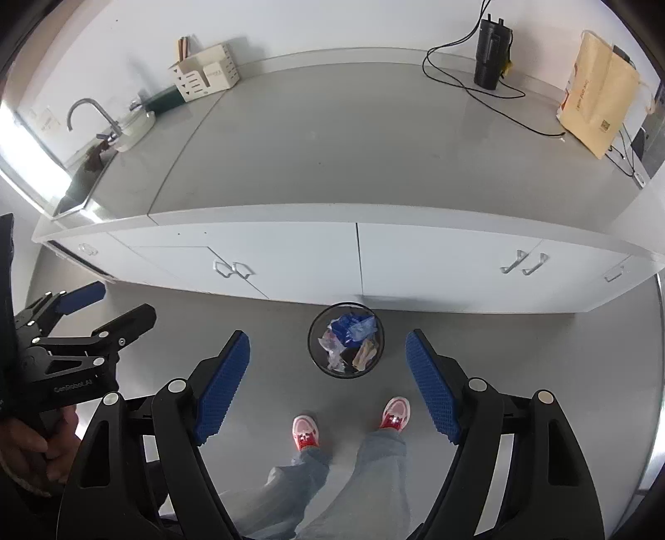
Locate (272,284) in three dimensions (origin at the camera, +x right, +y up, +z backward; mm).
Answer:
(-190, -44, -827)

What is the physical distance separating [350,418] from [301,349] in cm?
34.0

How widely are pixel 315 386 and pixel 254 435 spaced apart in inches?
13.90

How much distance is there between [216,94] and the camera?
595 mm

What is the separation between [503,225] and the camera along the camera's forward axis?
1.071 feet

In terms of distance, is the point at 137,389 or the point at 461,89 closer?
the point at 461,89

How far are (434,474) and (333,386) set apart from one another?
578 mm

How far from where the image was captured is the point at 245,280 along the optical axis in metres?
0.82

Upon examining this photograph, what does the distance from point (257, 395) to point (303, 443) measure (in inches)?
10.99

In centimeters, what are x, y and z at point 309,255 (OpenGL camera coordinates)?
(-5.0, 3.4, -58.6)

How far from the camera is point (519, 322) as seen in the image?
890mm

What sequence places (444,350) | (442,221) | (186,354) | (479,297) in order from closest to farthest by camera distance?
(442,221) < (479,297) < (444,350) < (186,354)

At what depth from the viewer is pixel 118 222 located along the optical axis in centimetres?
45.0

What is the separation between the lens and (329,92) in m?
0.49

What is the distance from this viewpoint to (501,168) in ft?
1.13

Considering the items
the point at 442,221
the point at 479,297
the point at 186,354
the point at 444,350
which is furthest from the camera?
the point at 186,354

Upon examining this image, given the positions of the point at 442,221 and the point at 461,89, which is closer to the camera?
the point at 442,221

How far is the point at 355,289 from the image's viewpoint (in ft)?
2.53

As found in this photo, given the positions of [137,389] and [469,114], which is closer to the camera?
[469,114]

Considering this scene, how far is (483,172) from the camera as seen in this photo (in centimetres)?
34.6

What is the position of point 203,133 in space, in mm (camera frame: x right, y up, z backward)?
(-308, 332, -502)

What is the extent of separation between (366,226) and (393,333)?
0.65 m

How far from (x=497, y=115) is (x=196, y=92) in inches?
32.94
